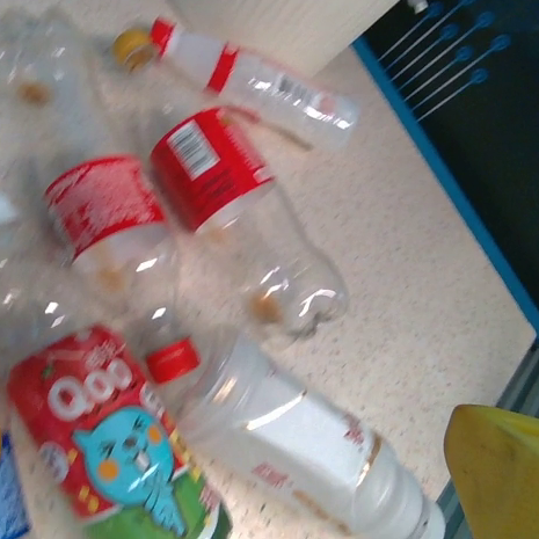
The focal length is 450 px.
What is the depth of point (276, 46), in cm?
43.4
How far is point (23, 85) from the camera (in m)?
0.318
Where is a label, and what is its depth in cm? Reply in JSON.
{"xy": [102, 430], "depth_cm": 19.6}
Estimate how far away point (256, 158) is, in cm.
31.0
